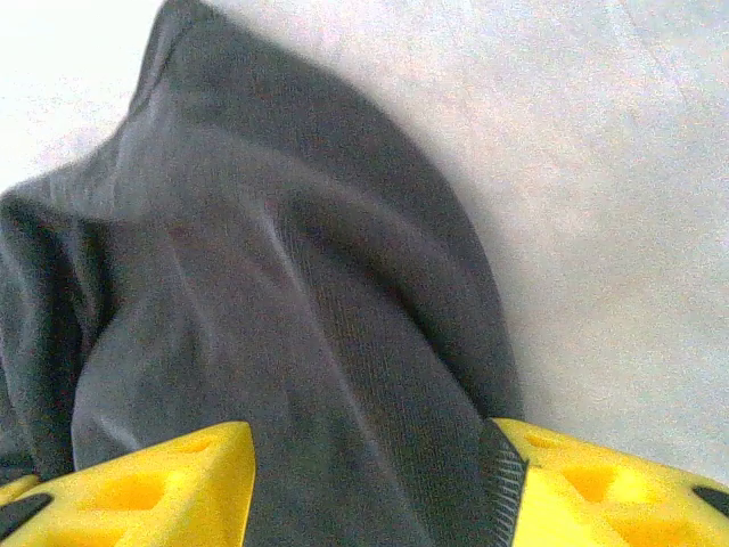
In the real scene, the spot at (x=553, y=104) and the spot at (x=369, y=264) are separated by 6cm, point to point.
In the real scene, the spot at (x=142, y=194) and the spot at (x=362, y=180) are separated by 9cm, point to point.
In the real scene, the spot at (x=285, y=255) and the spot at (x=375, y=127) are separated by 4cm, point to point.
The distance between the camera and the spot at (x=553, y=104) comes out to 11cm.
